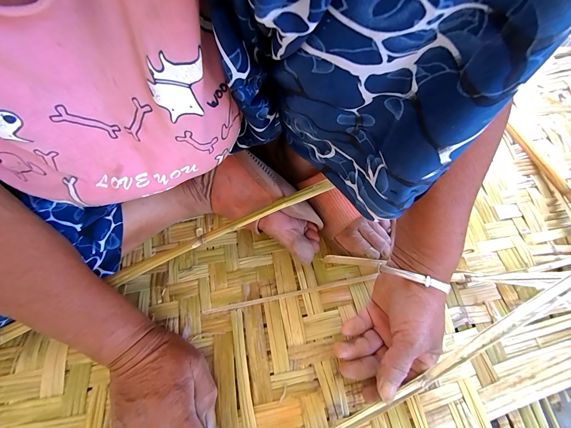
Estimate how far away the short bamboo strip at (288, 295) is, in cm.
32.8
